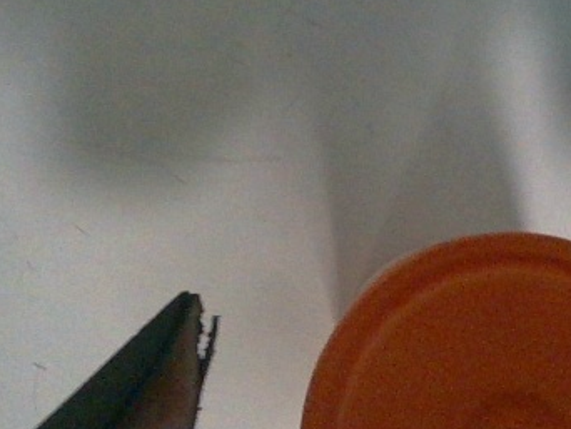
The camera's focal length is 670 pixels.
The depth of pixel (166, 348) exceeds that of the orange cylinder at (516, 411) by 2.5 cm.
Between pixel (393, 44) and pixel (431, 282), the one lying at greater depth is pixel (393, 44).
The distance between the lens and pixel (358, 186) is 14.7 cm.
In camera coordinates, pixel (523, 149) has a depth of 14.4 cm.
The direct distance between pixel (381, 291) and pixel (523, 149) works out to 8.8 cm.
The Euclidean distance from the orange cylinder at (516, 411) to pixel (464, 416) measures 0.5 cm.
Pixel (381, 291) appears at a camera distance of 7.1 cm.
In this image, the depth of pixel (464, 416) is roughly 7.0 cm.
